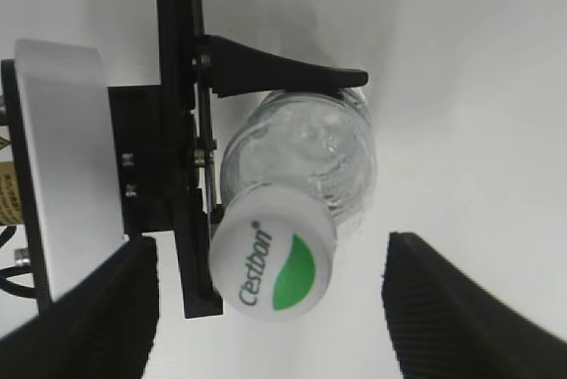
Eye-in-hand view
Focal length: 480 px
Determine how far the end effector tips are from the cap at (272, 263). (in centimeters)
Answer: 0.4 centimeters
